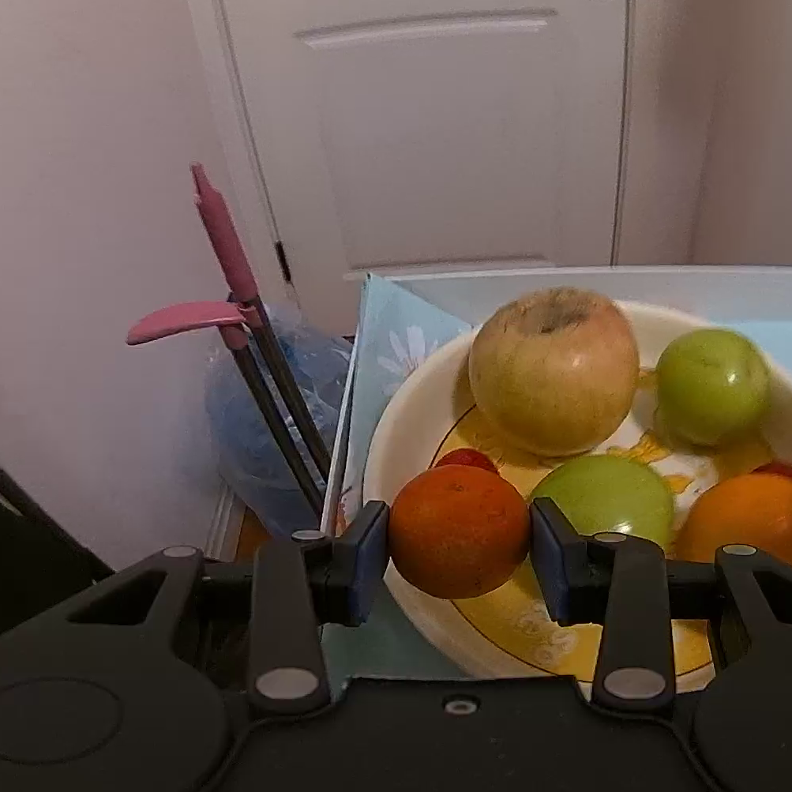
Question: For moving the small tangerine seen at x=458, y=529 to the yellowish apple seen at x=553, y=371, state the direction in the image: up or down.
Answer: up

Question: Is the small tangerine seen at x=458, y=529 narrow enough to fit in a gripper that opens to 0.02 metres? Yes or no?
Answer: no

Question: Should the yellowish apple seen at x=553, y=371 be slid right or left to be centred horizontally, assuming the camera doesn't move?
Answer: left

